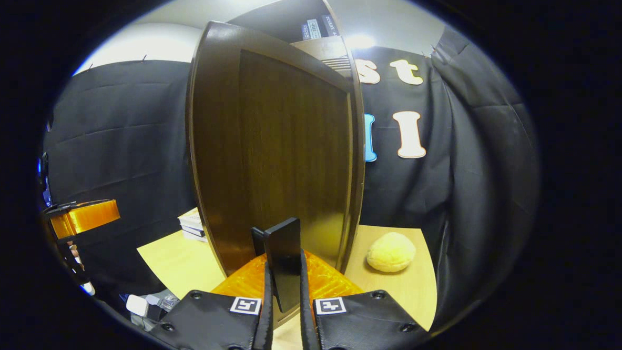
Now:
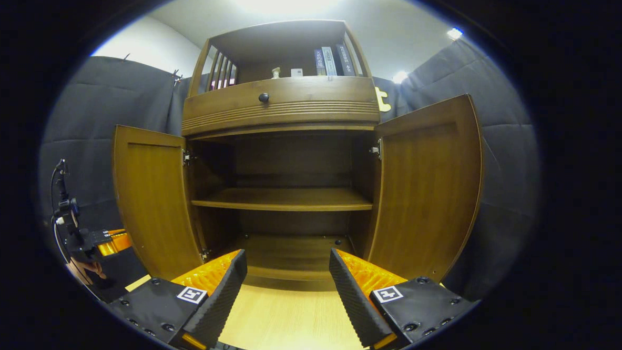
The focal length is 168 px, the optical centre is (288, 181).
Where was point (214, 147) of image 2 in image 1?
hidden
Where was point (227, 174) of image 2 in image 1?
hidden
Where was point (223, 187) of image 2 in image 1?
hidden
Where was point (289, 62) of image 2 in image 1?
[295, 40]
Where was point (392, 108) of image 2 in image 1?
[424, 81]
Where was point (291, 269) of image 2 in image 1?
hidden
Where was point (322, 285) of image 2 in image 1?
hidden
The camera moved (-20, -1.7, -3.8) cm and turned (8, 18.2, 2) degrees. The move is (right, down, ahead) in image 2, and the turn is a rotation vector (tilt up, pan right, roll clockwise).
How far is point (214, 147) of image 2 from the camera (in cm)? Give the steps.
In image 1: hidden, so can't triangulate
Depth by eye ~ 62.1 cm
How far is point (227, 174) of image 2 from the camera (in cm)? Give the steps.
In image 1: hidden, so can't triangulate
Depth by eye ~ 74.7 cm
